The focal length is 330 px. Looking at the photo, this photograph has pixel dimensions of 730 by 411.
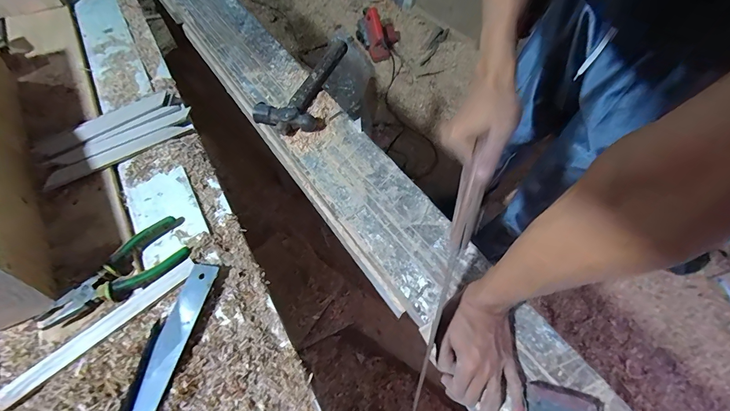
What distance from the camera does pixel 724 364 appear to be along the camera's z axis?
0.94m

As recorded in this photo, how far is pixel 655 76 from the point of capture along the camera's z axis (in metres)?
0.42

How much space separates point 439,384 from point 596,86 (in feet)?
2.29

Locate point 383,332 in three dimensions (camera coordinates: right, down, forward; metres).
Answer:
(0.047, 0.330, 0.863)

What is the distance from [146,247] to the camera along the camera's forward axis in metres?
0.46

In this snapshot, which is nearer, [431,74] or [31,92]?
[31,92]

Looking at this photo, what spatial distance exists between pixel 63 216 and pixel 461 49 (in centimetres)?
149.8

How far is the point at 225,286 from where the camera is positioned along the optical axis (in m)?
0.44

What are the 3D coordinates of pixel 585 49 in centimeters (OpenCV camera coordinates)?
(34.4, -24.3, 52.0)

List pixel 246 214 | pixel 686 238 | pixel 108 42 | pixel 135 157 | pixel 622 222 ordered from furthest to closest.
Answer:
pixel 246 214
pixel 108 42
pixel 135 157
pixel 622 222
pixel 686 238

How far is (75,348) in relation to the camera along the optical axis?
384 millimetres

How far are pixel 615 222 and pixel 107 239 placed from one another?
587mm

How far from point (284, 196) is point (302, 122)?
50.0 centimetres

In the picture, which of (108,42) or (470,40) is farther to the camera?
(470,40)

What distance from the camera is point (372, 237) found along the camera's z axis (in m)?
0.48

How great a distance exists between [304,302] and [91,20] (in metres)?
0.79

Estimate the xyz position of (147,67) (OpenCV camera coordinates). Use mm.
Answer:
(-436, -278, 669)

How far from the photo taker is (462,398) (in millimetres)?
381

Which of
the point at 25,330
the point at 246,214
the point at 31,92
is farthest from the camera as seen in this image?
the point at 246,214

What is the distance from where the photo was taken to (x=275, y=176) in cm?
102.7

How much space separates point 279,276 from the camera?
82.2cm

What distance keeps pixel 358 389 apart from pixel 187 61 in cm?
133.7
